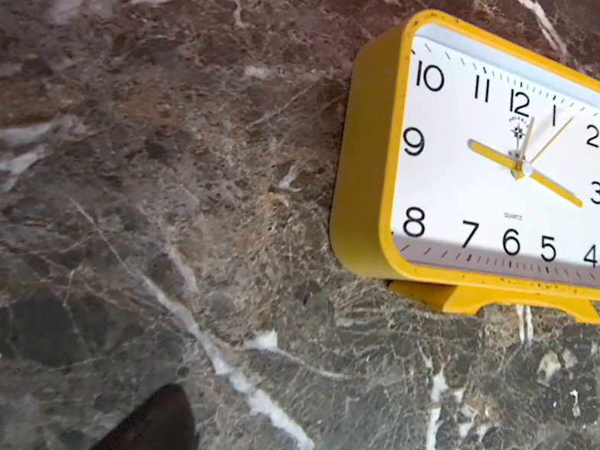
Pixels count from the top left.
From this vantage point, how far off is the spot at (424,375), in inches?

~9.0 inches

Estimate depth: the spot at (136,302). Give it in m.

~0.195 metres

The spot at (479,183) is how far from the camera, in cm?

~20.6 centimetres

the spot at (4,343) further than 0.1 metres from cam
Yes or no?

Yes

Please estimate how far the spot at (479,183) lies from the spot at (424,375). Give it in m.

~0.081 metres

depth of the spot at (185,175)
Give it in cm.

~19.9 centimetres

